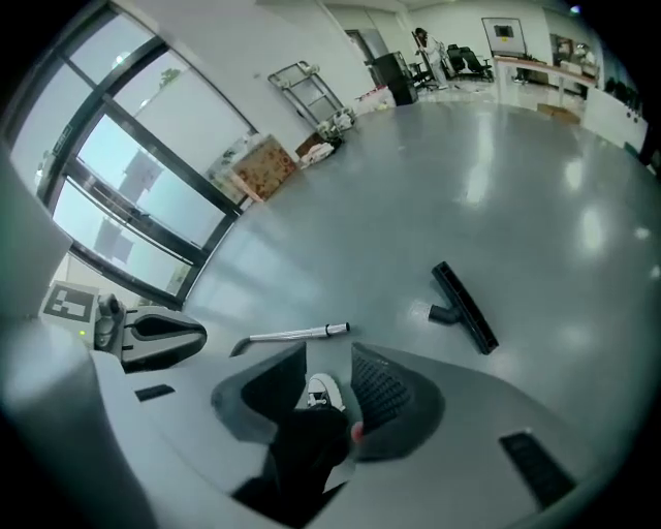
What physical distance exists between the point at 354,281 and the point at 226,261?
1.321 m

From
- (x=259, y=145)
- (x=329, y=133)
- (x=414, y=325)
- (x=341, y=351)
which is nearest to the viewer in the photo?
(x=414, y=325)

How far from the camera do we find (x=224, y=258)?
1.404 meters

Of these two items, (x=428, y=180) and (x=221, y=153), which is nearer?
(x=428, y=180)

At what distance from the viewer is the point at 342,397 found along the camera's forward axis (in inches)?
15.20

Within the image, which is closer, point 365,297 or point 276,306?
point 365,297

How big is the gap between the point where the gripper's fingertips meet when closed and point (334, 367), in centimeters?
42.6

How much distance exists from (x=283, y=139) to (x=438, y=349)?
7.673 feet

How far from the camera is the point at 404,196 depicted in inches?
24.24

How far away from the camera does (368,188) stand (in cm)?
76.9

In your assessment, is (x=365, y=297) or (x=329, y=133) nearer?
(x=365, y=297)

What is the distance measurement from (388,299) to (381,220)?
33.6 centimetres

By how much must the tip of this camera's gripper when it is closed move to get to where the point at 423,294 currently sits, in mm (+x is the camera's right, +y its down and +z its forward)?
(281, 24, 305)

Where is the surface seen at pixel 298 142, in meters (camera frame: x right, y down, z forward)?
(-0.396, -1.634, 1.677)

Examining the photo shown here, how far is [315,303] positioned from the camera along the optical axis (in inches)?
23.47

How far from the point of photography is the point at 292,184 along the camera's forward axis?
139.0 centimetres

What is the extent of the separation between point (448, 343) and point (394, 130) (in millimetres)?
1524

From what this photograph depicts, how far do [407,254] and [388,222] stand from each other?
0.173 metres

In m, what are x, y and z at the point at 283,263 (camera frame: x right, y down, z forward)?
(-0.250, -0.025, 0.827)

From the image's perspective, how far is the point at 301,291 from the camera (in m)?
0.663

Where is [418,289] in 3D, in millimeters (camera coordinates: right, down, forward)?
(265, 63, 427)

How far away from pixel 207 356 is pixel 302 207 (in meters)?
1.236

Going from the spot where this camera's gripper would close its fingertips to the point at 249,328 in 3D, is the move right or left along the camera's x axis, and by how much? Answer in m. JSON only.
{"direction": "left", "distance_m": 0.408}

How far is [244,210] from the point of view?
5.974ft

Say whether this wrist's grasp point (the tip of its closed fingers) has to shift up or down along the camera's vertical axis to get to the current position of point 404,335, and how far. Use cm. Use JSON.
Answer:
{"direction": "down", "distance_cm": 13.2}

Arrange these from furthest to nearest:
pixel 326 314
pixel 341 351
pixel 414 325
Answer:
pixel 326 314, pixel 341 351, pixel 414 325

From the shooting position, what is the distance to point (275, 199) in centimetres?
141.1
